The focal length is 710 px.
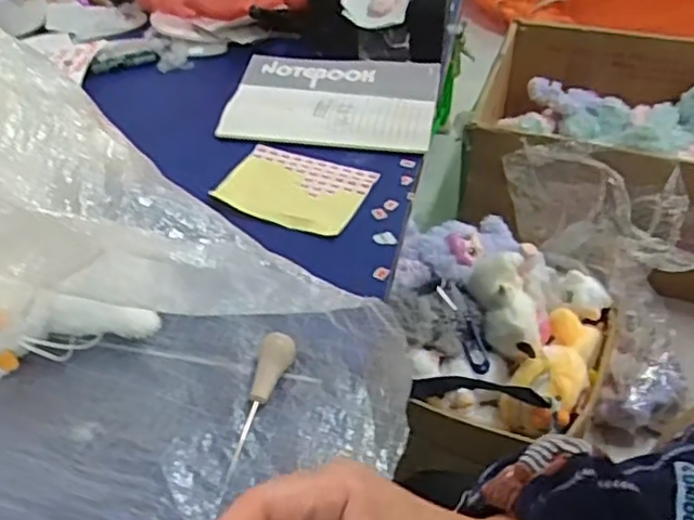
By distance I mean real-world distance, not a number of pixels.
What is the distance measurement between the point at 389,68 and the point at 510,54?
2.421 feet

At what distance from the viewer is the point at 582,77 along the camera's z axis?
1458 mm

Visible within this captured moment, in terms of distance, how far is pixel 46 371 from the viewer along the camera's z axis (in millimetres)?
449

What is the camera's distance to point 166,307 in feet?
1.316

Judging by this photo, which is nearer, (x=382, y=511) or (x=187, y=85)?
(x=382, y=511)

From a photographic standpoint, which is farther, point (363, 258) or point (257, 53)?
point (257, 53)

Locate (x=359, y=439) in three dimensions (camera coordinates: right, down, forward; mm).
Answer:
(7, 105, 415)

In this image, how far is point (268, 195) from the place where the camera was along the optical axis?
1.905 feet

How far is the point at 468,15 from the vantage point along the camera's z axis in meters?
1.911

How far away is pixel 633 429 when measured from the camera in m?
1.026

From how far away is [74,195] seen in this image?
1.435 feet

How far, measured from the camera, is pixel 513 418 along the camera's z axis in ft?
2.745

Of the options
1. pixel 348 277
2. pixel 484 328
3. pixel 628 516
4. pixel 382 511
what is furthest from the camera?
pixel 484 328

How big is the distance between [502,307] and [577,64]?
2.676 feet

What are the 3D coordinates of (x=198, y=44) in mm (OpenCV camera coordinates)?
(-167, -243, 799)

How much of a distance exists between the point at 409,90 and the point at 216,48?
0.781 feet

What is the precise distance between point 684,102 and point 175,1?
41.12 inches

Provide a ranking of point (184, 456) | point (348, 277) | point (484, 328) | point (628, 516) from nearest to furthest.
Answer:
point (628, 516), point (184, 456), point (348, 277), point (484, 328)

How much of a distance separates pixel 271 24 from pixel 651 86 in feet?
3.231

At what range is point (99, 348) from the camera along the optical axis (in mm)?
464

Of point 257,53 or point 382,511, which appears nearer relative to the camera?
point 382,511

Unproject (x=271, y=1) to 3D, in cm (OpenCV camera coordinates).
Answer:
(-8.7, -29.8, 81.3)

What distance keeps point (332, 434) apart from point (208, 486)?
0.075 meters
